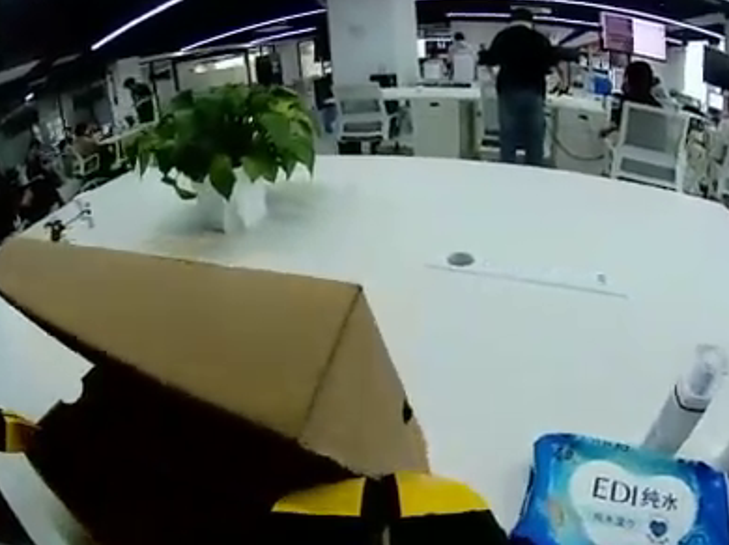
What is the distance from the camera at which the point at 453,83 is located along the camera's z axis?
4.862m

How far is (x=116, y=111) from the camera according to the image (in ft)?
17.861

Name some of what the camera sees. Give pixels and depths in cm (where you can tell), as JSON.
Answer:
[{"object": "potted plant", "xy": [228, 148], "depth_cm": 64.5}, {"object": "box", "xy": [208, 381]}, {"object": "white tube", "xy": [686, 400], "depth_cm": 20.2}]

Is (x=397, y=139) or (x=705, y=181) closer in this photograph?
(x=705, y=181)

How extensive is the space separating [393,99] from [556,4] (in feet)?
13.873

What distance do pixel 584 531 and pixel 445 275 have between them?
39.1 centimetres

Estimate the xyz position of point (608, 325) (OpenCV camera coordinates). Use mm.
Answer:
(295, 60, 408)

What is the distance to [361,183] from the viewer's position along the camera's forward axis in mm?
934

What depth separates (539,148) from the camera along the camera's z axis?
2.574 metres

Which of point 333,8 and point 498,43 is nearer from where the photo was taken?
point 498,43

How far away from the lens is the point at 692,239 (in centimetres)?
58.1

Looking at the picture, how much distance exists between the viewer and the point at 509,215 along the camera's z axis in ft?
2.317

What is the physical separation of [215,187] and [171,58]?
744.5 cm

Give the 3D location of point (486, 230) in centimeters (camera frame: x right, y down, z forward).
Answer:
(20.9, -7.4, 65.2)

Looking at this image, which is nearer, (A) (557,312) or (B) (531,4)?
(A) (557,312)

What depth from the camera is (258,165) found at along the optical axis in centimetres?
66.2

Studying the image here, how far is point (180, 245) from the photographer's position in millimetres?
733

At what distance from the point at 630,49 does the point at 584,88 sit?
2.479 meters
